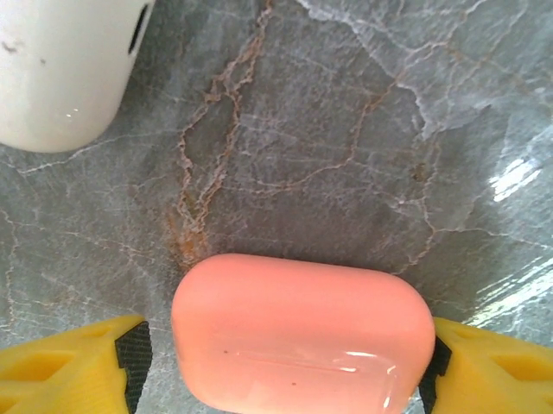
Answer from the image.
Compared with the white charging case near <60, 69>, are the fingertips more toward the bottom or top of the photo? bottom
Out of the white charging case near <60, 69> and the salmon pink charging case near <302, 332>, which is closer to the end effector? salmon pink charging case
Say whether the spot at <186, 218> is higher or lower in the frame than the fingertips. higher
